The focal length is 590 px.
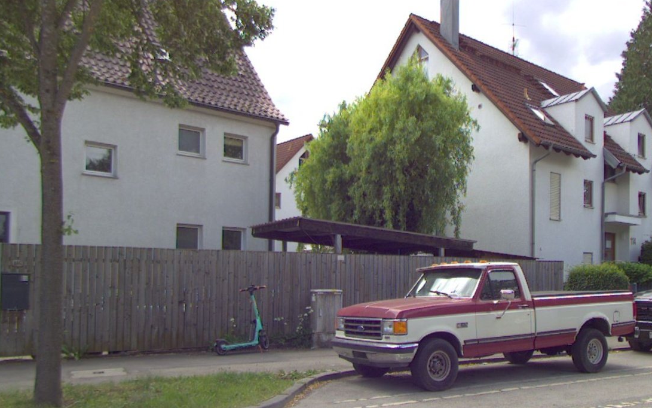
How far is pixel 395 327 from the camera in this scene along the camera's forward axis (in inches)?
316

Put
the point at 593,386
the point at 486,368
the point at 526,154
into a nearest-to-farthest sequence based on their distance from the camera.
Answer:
1. the point at 593,386
2. the point at 486,368
3. the point at 526,154

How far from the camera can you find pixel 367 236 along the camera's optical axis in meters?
15.5

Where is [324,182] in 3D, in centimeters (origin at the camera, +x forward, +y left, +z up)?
(1794, 2, 60)

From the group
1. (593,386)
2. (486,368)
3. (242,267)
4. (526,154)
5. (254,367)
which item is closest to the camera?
(593,386)

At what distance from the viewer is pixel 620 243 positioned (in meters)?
24.3

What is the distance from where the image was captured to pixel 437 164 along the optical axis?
16.6 meters

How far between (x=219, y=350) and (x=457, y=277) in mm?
4544

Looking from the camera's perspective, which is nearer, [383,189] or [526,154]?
[383,189]

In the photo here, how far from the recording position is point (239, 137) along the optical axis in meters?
18.4

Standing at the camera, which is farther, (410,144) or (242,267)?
(410,144)

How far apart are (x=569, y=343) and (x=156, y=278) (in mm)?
7436

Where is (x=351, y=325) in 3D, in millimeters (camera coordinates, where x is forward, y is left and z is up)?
(8915, -389, -1788)

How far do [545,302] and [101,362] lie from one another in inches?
286

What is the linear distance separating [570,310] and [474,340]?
213 centimetres

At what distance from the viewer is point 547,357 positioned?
11040mm

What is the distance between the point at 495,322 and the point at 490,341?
30 cm

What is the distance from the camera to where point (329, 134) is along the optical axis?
18.9m

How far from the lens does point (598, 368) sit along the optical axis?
949 cm

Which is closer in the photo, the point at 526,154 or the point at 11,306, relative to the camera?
the point at 11,306

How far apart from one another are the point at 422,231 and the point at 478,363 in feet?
13.7

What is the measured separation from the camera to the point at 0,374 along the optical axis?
339 inches

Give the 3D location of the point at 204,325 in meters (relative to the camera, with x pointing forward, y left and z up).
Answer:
(11.33, 2.34, -2.25)
